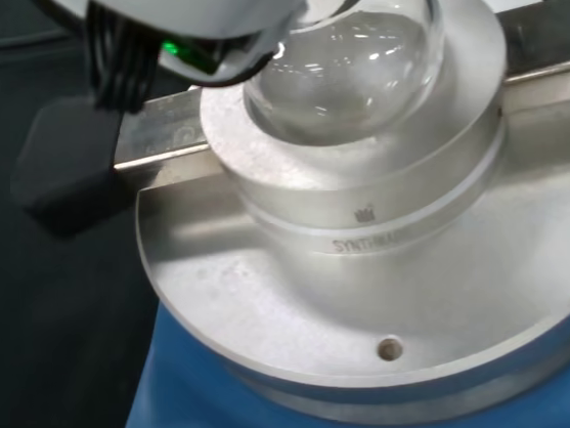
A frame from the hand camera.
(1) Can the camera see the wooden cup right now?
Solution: no
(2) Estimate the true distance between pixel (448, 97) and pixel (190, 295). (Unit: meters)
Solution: They're about 0.082 m apart.
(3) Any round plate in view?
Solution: yes
